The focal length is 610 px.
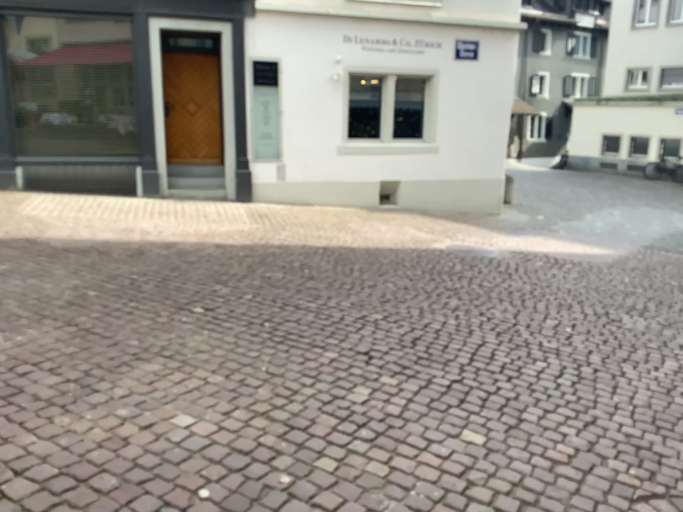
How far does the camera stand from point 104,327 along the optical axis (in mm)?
3874

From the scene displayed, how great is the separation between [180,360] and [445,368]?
1.58 m

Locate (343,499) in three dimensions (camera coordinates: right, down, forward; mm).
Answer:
(7, 914, 2294)

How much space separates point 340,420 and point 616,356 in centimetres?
241

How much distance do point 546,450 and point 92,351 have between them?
2.47 meters

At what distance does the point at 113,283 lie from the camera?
4.95 meters

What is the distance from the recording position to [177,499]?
2189mm

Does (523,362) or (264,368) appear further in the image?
(523,362)

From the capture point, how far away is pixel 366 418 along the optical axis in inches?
117

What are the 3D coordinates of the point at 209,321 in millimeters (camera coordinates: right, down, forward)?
(-902, 450, 4173)

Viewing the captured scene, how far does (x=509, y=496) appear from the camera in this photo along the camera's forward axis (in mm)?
2454

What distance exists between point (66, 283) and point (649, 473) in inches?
166

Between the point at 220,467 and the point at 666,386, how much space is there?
2.88 meters

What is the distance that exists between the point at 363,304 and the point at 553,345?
148 centimetres

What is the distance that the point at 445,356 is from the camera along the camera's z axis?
156 inches

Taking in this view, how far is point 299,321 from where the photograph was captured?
4353 mm

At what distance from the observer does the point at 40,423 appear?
2.57 m

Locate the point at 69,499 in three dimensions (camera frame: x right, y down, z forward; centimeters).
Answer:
(-94, 84, 212)

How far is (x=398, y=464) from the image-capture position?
8.50ft
